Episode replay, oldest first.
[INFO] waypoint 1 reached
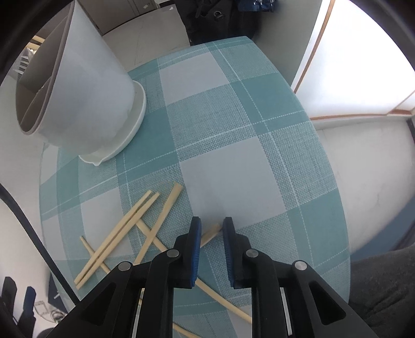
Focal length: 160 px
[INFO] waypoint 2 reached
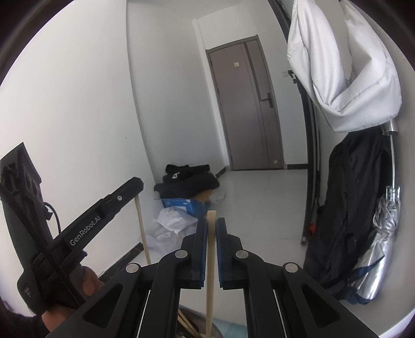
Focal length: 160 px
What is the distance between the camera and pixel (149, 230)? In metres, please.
1.152
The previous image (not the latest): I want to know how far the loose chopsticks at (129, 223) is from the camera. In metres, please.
0.136
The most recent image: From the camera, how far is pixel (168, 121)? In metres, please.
1.431
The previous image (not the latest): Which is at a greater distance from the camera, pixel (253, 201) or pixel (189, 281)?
pixel (253, 201)
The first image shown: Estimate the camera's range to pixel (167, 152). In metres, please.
0.147
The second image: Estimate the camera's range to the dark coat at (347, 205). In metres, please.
0.180
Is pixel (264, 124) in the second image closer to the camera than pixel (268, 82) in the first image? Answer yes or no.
No
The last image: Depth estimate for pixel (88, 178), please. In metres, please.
0.771
